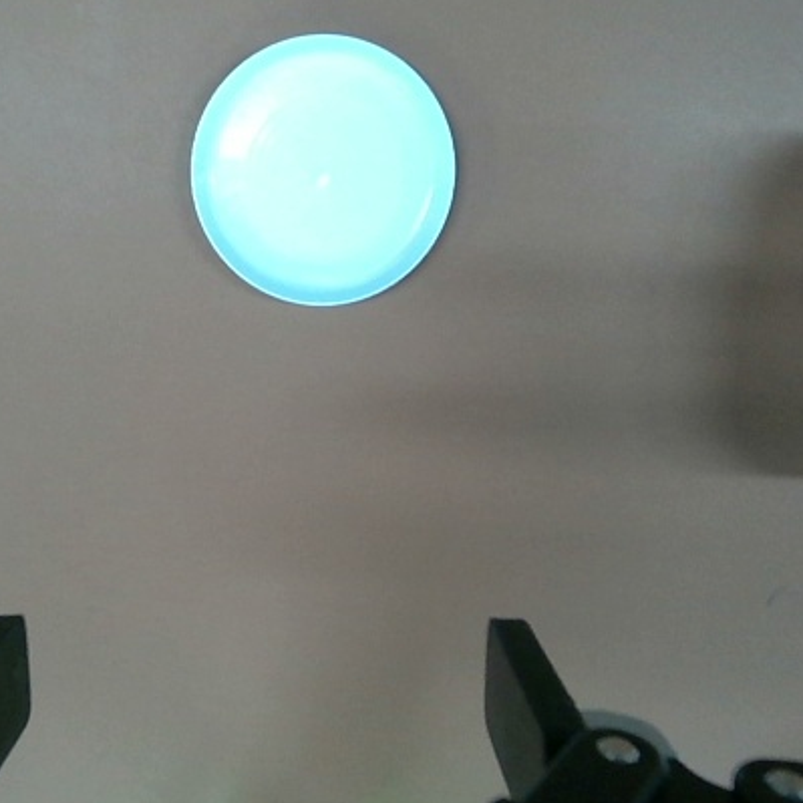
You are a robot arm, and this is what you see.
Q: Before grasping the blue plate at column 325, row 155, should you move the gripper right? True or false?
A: true
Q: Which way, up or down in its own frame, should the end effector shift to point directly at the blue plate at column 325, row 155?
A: Shift up.
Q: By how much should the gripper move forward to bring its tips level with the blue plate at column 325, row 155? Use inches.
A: 16.0 in in the pointing direction.
